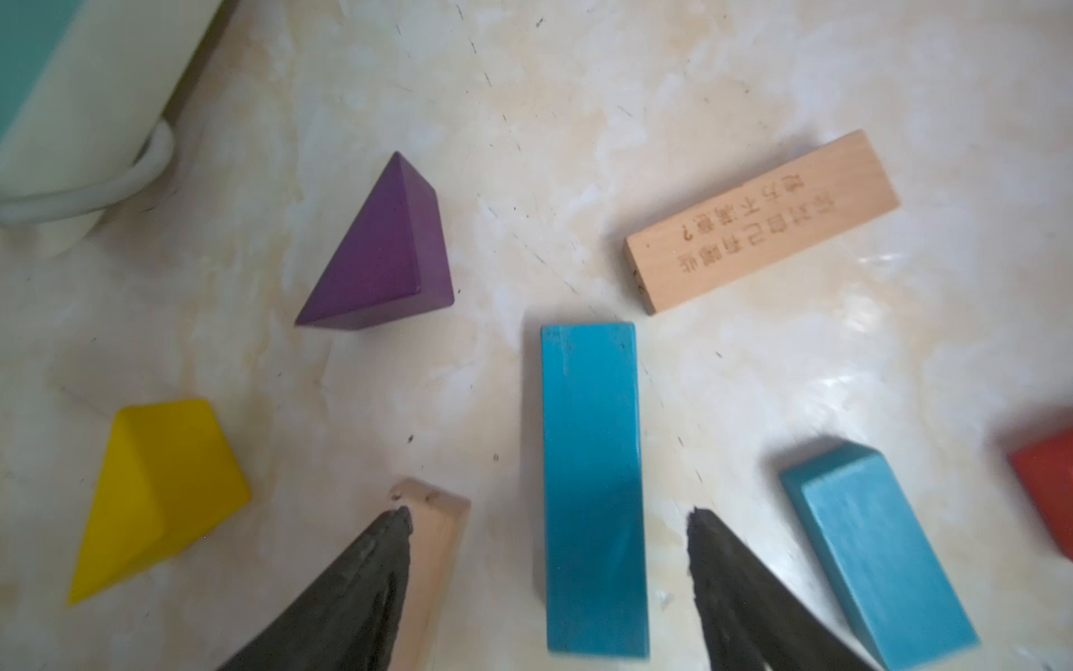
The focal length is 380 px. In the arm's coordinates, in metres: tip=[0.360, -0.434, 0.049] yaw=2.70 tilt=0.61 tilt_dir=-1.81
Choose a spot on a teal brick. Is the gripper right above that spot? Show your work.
Teal brick: at (592, 489)
Spot straight below the gripper: (545, 515)
Offset right in the image ≈ 0.013 m
Offset up in the image ≈ 0.007 m
Image right, in the arm's axes = (cos(yaw), sin(yaw)) = (cos(2.70), sin(2.70)) = (-0.904, 0.427)
Image up, in the arm's axes = (-sin(yaw), cos(yaw)) = (-0.427, -0.904)
Move = offset right * image right + offset up * image up = 0.013 * (-0.904, 0.427) + 0.007 * (-0.427, -0.904) = (-0.015, -0.001) m
New position = tip + move = (0.360, -0.434) + (-0.015, -0.001) = (0.345, -0.435) m
Distance to move = sqrt((-0.015)^2 + (-0.001)^2) = 0.015 m
Lined up (within 0.02 m)? 0.015 < 0.02, so yes
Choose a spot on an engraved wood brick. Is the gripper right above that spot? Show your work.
Engraved wood brick: at (761, 222)
Spot straight below the gripper: (545, 515)
Offset right in the image ≈ 0.063 m
Offset up in the image ≈ 0.079 m
Image right, in the arm's axes = (cos(yaw), sin(yaw)) = (cos(2.70), sin(2.70)) = (-0.904, 0.427)
Image up, in the arm's axes = (-sin(yaw), cos(yaw)) = (-0.427, -0.904)
Move = offset right * image right + offset up * image up = 0.063 * (-0.904, 0.427) + 0.079 * (-0.427, -0.904) = (-0.091, -0.045) m
New position = tip + move = (0.360, -0.434) + (-0.091, -0.045) = (0.269, -0.479) m
Distance to move = sqrt((-0.091)^2 + (-0.045)^2) = 0.102 m
Lined up (within 0.02 m)? 0.102 >= 0.02, so no
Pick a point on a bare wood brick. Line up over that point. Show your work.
Bare wood brick: at (437, 568)
Spot straight below the gripper: (545, 515)
Offset right in the image ≈ -0.033 m
Offset up in the image ≈ -0.015 m
Image right, in the arm's axes = (cos(yaw), sin(yaw)) = (cos(2.70), sin(2.70)) = (-0.904, 0.427)
Image up, in the arm's axes = (-sin(yaw), cos(yaw)) = (-0.427, -0.904)
Move = offset right * image right + offset up * image up = -0.033 * (-0.904, 0.427) + (-0.015) * (-0.427, -0.904) = (0.036, -0.001) m
New position = tip + move = (0.360, -0.434) + (0.036, -0.001) = (0.396, -0.435) m
Distance to move = sqrt(0.036^2 + (-0.001)^2) = 0.036 m
Lined up before the move (within 0.02 m)? 0.036 >= 0.02, so no
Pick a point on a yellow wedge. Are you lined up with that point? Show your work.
Yellow wedge: at (156, 495)
Spot straight below the gripper: (545, 515)
Offset right in the image ≈ -0.114 m
Offset up in the image ≈ 0.005 m
Image right, in the arm's axes = (cos(yaw), sin(yaw)) = (cos(2.70), sin(2.70)) = (-0.904, 0.427)
Image up, in the arm's axes = (-sin(yaw), cos(yaw)) = (-0.427, -0.904)
Move = offset right * image right + offset up * image up = -0.114 * (-0.904, 0.427) + 0.005 * (-0.427, -0.904) = (0.101, -0.053) m
New position = tip + move = (0.360, -0.434) + (0.101, -0.053) = (0.461, -0.487) m
Distance to move = sqrt(0.101^2 + (-0.053)^2) = 0.114 m
Lined up (within 0.02 m)? 0.114 >= 0.02, so no
